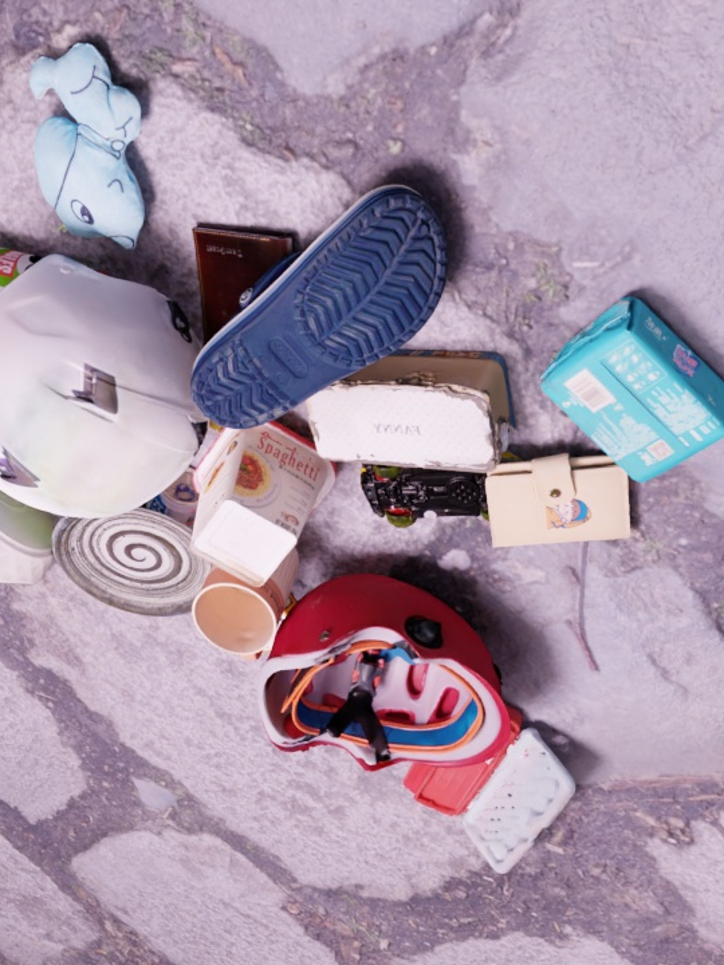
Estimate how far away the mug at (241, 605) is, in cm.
119.9
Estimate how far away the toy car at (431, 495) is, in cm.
107.8
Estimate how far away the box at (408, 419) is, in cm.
104.1
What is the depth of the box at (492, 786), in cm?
130.1
